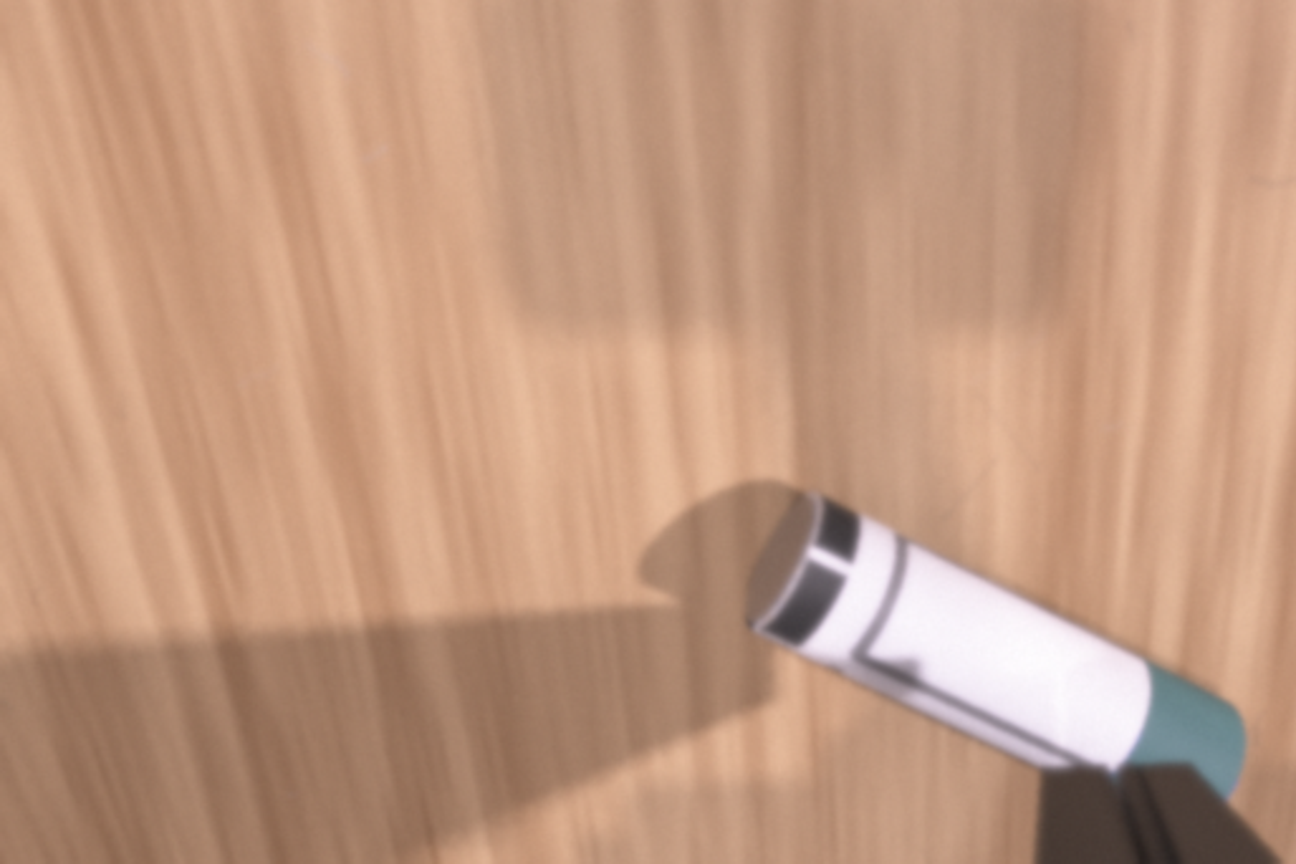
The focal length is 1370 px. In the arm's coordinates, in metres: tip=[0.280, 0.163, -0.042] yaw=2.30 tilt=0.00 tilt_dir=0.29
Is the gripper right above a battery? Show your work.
Battery: pixel (978, 650)
Going straight down, the gripper lands at: (1055, 644)
Error right in the picture ≈ -0.008 m
Error up in the picture ≈ 0.002 m
Picture right, in the arm's axes = (cos(yaw), sin(yaw)) = (cos(2.30), sin(2.30)) = (-0.666, 0.746)
Picture up, in the arm's axes = (-sin(yaw), cos(yaw)) = (-0.746, -0.666)
Move = error right * picture right + error up * picture up = -0.008 * (-0.666, 0.746) + 0.002 * (-0.746, -0.666) = (0.004, -0.007) m
Target = tip + move = (0.280, 0.163) + (0.004, -0.007) = (0.284, 0.156) m
Length of the move = sqrt(0.004^2 + (-0.007)^2) = 0.008 m
Lined up (within 0.02 m)? 0.008 < 0.02, so yes
